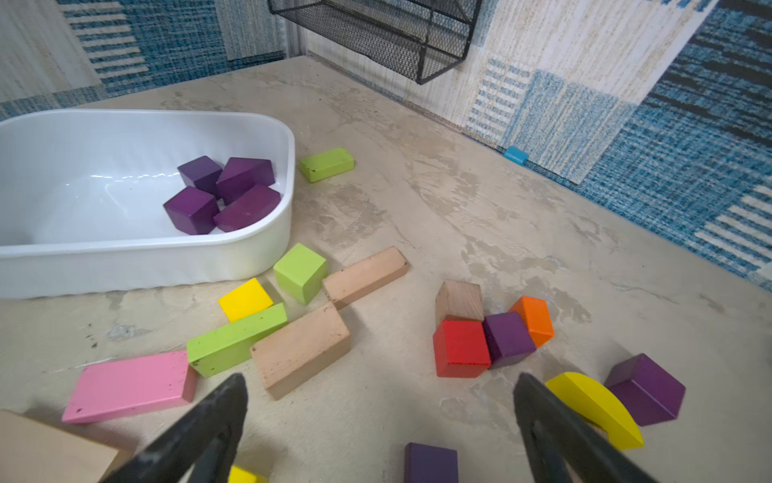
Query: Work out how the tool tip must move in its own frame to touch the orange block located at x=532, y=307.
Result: 119 mm right / 55 mm down / 111 mm forward
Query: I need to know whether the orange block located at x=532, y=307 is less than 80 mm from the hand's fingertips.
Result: no
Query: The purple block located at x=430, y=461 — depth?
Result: 160 mm
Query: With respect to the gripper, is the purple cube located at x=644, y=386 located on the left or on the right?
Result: right
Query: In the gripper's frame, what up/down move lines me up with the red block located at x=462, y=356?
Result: 62 mm down
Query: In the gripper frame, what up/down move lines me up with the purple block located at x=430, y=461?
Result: 93 mm down
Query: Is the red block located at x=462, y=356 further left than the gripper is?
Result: no
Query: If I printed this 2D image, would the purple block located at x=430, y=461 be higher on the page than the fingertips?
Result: no
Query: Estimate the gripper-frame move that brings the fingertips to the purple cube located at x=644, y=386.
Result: 183 mm right / 82 mm down / 65 mm forward
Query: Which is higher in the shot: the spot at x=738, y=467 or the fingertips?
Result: the fingertips
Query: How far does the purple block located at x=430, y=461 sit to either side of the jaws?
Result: 28 mm right
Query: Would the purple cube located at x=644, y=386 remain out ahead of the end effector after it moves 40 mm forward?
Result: yes
